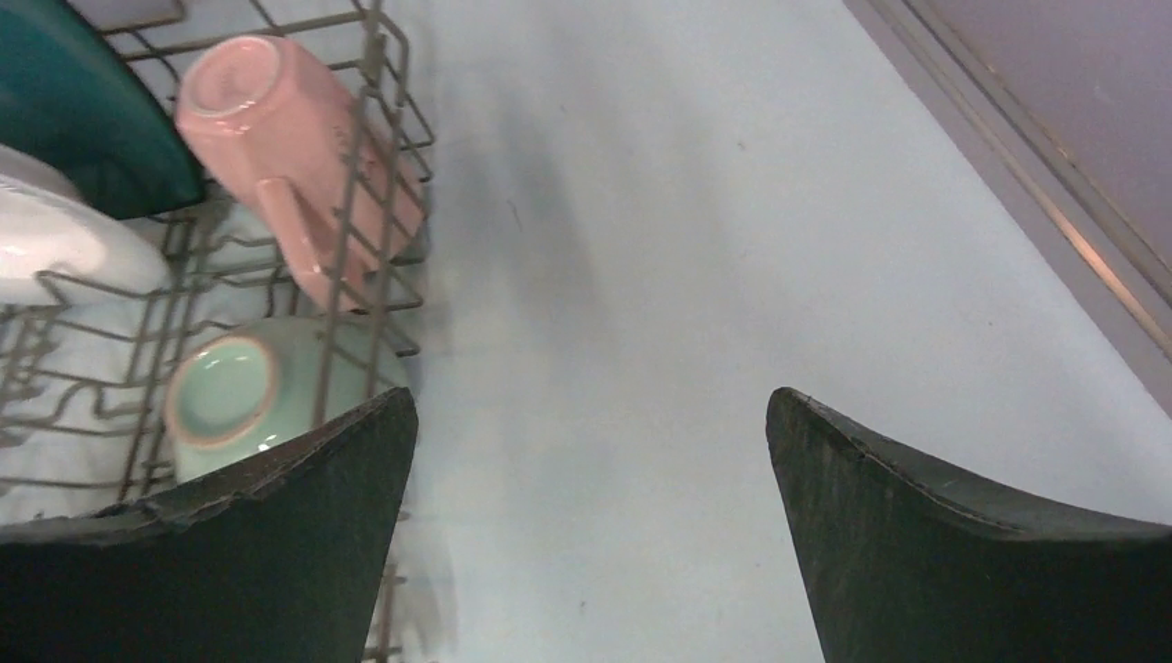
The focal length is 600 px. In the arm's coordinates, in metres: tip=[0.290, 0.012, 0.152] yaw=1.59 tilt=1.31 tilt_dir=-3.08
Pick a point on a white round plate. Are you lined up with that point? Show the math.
White round plate: at (62, 238)
Going straight down, the gripper lands at: (645, 494)
Error right in the picture: about -0.315 m
Error up in the picture: about 0.140 m
Picture right, in the arm's axes = (cos(yaw), sin(yaw)) = (cos(1.59), sin(1.59)) = (-0.019, 1.000)
Picture up, in the arm's axes = (-sin(yaw), cos(yaw)) = (-1.000, -0.019)
Move = error right * picture right + error up * picture up = -0.315 * (-0.019, 1.000) + 0.140 * (-1.000, -0.019) = (-0.134, -0.318) m
Target = tip + move = (0.290, 0.012) + (-0.134, -0.318) = (0.156, -0.306) m
Length of the move = sqrt((-0.134)^2 + (-0.318)^2) = 0.345 m
Lined up (within 0.02 m)? 0.345 >= 0.02, so no
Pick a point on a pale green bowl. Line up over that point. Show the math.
Pale green bowl: at (238, 408)
Going straight down, the gripper lands at: (645, 494)
Error right in the picture: about -0.164 m
Error up in the picture: about 0.029 m
Picture right, in the arm's axes = (cos(yaw), sin(yaw)) = (cos(1.59), sin(1.59)) = (-0.019, 1.000)
Picture up, in the arm's axes = (-sin(yaw), cos(yaw)) = (-1.000, -0.019)
Move = error right * picture right + error up * picture up = -0.164 * (-0.019, 1.000) + 0.029 * (-1.000, -0.019) = (-0.026, -0.165) m
Target = tip + move = (0.290, 0.012) + (-0.026, -0.165) = (0.264, -0.153) m
Length of the move = sqrt((-0.026)^2 + (-0.165)^2) = 0.167 m
Lined up already (within 0.02 m)? 0.167 >= 0.02, so no
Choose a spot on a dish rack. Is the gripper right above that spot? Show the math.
Dish rack: at (221, 254)
Going straight down, the gripper lands at: (645, 494)
Error right in the picture: about -0.261 m
Error up in the picture: about 0.154 m
Picture right, in the arm's axes = (cos(yaw), sin(yaw)) = (cos(1.59), sin(1.59)) = (-0.019, 1.000)
Picture up, in the arm's axes = (-sin(yaw), cos(yaw)) = (-1.000, -0.019)
Move = error right * picture right + error up * picture up = -0.261 * (-0.019, 1.000) + 0.154 * (-1.000, -0.019) = (-0.149, -0.264) m
Target = tip + move = (0.290, 0.012) + (-0.149, -0.264) = (0.141, -0.252) m
Length of the move = sqrt((-0.149)^2 + (-0.264)^2) = 0.303 m
Lined up (within 0.02 m)? 0.303 >= 0.02, so no
